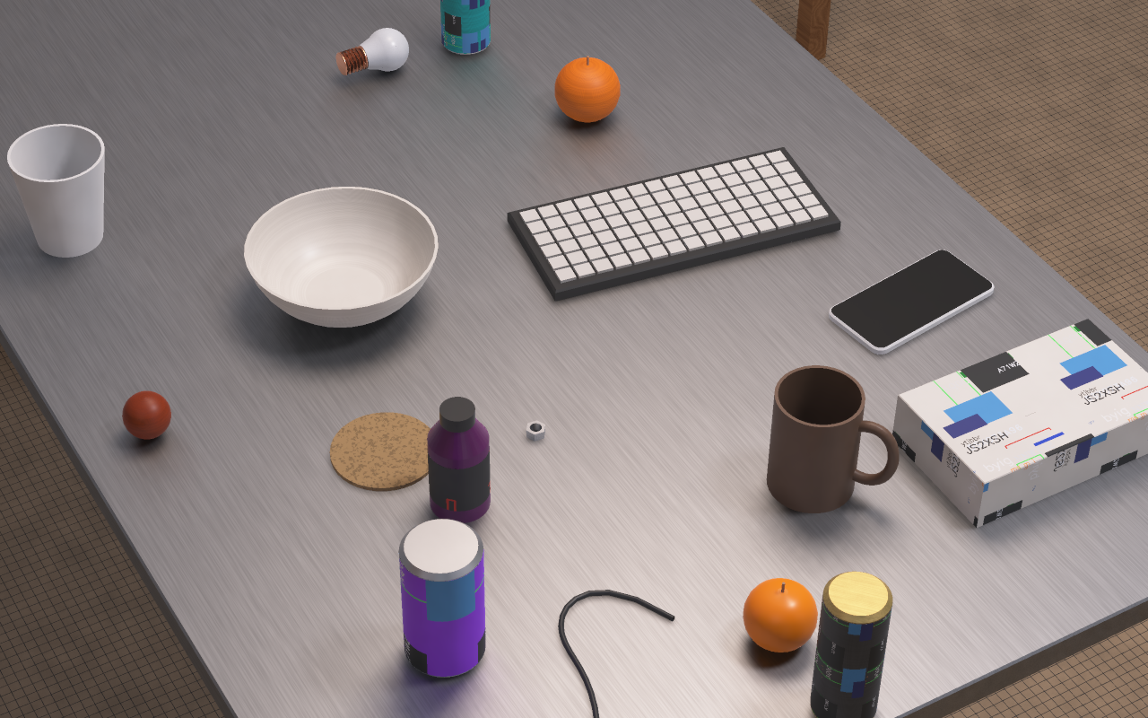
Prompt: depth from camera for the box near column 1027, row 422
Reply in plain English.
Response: About 2.05 m.

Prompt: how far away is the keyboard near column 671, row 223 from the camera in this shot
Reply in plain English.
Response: 2.31 m.

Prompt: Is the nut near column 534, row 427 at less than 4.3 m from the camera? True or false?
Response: true

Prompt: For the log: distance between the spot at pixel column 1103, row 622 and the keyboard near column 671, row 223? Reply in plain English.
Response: Roughly 0.60 m.

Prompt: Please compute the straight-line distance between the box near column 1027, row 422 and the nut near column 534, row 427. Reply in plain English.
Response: I get 0.43 m.

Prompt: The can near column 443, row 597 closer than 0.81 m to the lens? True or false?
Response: false

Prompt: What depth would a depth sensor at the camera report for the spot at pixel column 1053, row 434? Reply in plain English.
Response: Roughly 2.04 m.

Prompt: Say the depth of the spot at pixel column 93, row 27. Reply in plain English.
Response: 2.58 m from the camera.

